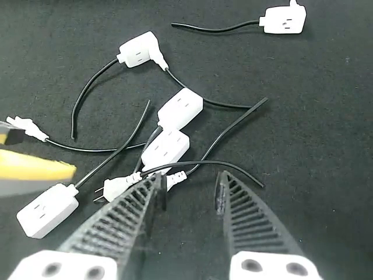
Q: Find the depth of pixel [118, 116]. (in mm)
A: Depth: 314 mm.
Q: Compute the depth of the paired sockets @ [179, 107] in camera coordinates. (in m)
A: Looks like 0.290 m.
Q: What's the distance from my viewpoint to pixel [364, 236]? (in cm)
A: I'd say 22.5 cm.
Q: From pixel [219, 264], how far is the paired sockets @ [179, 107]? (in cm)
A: That's roughly 15.8 cm.
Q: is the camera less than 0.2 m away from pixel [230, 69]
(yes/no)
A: no
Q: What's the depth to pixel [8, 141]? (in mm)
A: About 207 mm from the camera.
